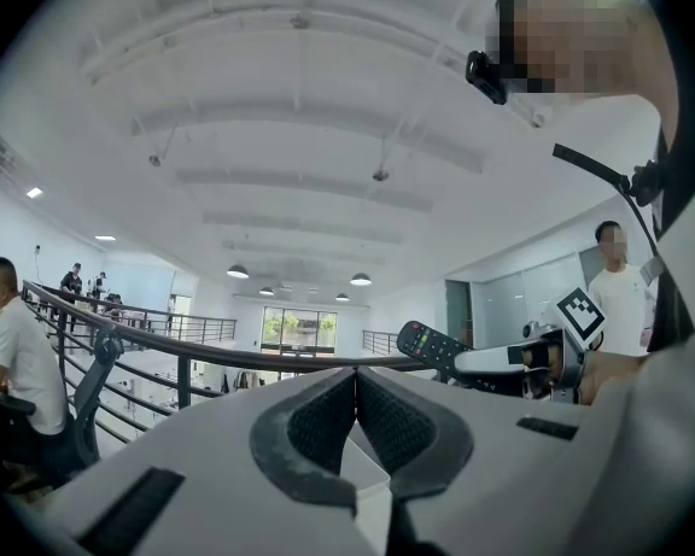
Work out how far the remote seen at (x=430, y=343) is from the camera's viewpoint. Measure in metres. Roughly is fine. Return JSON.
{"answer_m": 0.2}
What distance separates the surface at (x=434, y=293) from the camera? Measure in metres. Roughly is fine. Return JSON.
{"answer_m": 4.2}
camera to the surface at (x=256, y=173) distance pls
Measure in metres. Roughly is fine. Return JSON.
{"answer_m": 3.2}
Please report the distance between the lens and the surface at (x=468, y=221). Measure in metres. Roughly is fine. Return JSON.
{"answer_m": 3.0}
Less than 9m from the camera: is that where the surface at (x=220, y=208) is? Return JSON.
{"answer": true}
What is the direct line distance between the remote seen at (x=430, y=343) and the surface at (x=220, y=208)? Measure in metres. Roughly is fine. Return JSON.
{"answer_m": 5.5}
